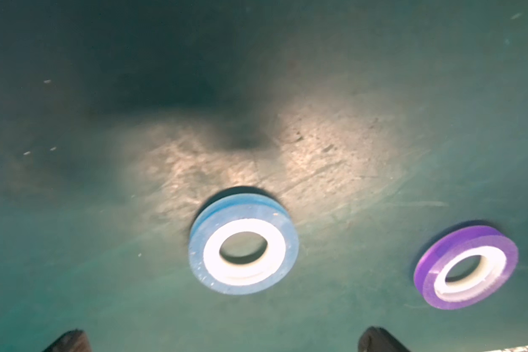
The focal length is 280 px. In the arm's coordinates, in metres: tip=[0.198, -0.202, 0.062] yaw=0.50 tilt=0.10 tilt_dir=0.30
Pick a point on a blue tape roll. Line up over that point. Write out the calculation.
Blue tape roll: at (237, 213)
Spot straight below the gripper: (219, 232)
Gap right in the picture: about 0.008 m
Gap up in the picture: about 0.009 m
Picture right, in the arm's axes = (cos(yaw), sin(yaw)) = (cos(0.50), sin(0.50)) = (0.878, 0.479)
Picture up, in the arm's axes = (-sin(yaw), cos(yaw)) = (-0.479, 0.878)
Move = gap right * picture right + gap up * picture up = 0.008 * (0.878, 0.479) + 0.009 * (-0.479, 0.878) = (0.003, 0.012) m
Goal = tip + move = (0.198, -0.202) + (0.003, 0.012) = (0.201, -0.190) m
Distance to move = sqrt(0.003^2 + 0.012^2) = 0.012 m
Lined up already (within 0.02 m)? 0.012 < 0.02, so yes
